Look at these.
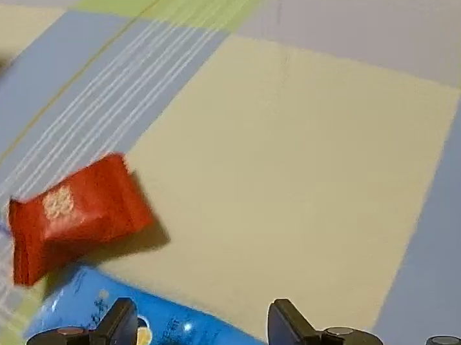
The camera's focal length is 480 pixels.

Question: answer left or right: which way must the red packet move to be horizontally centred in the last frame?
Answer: right

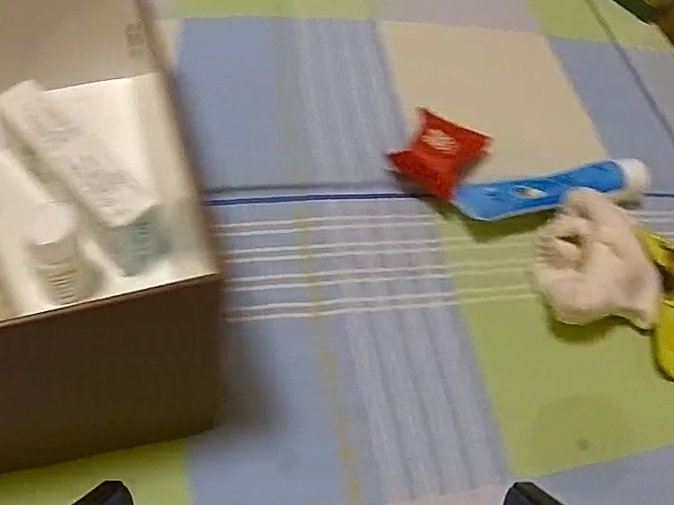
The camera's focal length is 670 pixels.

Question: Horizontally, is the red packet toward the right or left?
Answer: right

